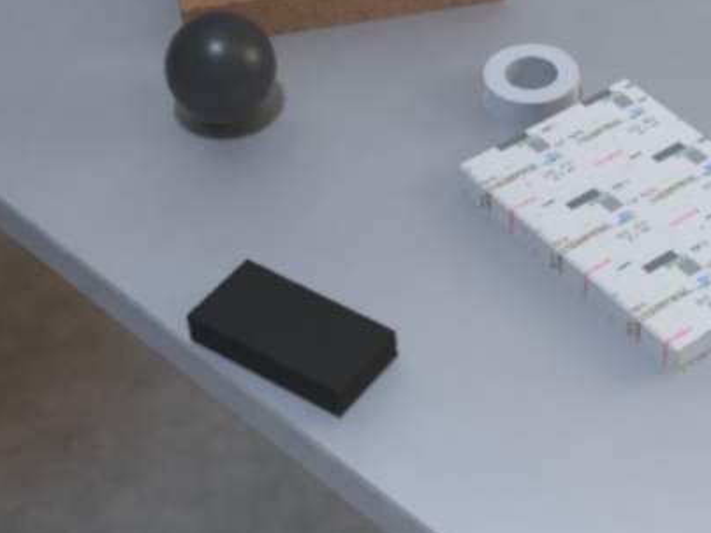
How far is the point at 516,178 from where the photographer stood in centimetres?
98.0

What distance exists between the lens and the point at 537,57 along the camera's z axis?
1.05 m

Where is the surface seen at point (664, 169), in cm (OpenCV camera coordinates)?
(17.3, -5.4, 97.7)

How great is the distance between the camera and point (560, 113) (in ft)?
3.34

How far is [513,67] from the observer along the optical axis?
1.06 m

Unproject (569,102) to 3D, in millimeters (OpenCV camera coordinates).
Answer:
(127, -97, 1036)

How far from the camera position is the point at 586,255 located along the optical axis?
93.3cm

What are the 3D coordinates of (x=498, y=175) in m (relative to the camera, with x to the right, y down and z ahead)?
(0.080, -0.051, 0.983)

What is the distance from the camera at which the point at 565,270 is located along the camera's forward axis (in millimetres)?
940

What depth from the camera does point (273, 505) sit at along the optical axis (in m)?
2.01

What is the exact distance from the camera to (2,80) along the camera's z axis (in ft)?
3.62

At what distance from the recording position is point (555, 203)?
3.162 feet
